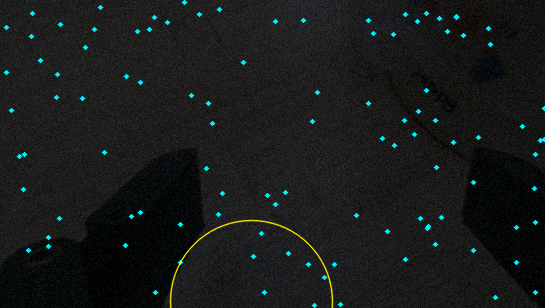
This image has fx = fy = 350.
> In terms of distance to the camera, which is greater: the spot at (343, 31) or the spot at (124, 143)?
spot at (343, 31)
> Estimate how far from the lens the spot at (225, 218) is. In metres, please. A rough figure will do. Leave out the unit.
0.14
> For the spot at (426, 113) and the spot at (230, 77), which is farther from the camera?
spot at (230, 77)
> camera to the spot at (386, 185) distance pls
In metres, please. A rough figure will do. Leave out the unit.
0.14
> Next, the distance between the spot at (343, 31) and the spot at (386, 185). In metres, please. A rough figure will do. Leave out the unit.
0.09
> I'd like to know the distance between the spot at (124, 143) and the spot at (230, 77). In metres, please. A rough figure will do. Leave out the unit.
0.06
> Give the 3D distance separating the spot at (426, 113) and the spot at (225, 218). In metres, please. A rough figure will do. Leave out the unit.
0.10
